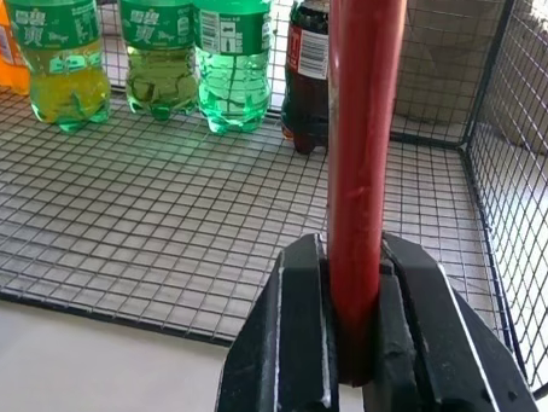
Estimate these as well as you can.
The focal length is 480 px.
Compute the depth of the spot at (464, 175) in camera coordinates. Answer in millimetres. 363 millimetres
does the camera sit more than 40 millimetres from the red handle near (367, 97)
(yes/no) yes
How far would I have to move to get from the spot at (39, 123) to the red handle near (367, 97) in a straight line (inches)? 15.0 inches
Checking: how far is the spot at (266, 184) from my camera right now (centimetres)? 33.3 centimetres
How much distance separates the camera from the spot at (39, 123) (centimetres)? 38.0 centimetres
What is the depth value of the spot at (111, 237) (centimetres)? 27.5 centimetres
